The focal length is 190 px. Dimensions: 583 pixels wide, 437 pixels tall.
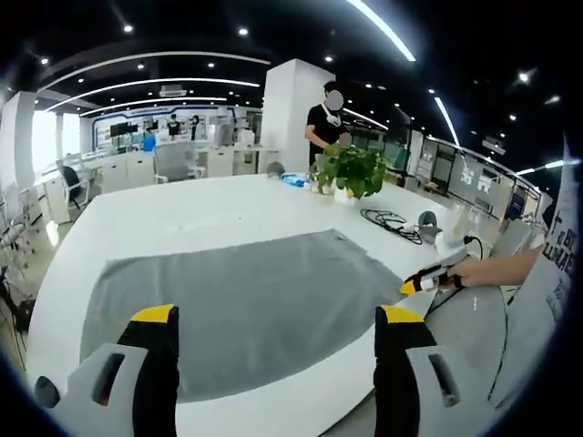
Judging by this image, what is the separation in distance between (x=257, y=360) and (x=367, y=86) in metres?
5.130

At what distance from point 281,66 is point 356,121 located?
2.901 meters

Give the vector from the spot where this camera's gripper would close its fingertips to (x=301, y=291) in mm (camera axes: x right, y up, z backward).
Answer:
(36, -95, -253)

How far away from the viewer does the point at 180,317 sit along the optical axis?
0.891 feet

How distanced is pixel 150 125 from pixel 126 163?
351.9 centimetres

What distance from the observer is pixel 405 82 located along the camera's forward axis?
266.1 cm

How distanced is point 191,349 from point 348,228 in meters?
0.615

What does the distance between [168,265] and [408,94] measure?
16.703 ft

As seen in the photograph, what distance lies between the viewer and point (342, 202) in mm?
930

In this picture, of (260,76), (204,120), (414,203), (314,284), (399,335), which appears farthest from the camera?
(204,120)

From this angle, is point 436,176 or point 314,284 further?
point 436,176

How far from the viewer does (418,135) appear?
4463mm

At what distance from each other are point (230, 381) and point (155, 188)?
0.972 m

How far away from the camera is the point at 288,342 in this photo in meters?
0.265

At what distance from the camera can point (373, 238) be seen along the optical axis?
0.623m

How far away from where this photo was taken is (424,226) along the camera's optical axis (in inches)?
25.24

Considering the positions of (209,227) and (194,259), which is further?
(209,227)

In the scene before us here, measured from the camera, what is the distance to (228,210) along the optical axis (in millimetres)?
692

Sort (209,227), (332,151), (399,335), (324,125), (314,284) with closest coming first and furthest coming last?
(399,335) < (314,284) < (209,227) < (332,151) < (324,125)

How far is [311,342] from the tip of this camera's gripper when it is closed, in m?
0.211

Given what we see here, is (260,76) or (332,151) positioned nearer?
(332,151)

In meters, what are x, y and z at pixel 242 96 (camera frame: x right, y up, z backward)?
(-1.331, 3.863, -4.943)

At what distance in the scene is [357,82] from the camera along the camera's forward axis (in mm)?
3430

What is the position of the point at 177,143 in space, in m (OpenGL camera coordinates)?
(-1.406, 1.005, -2.062)

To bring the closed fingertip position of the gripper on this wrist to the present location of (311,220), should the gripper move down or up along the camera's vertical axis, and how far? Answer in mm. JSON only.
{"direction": "up", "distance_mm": 51}

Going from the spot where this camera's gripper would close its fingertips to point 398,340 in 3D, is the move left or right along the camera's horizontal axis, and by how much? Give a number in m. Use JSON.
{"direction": "right", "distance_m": 0.056}

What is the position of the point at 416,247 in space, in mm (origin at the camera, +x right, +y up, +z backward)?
(493, -98, -599)
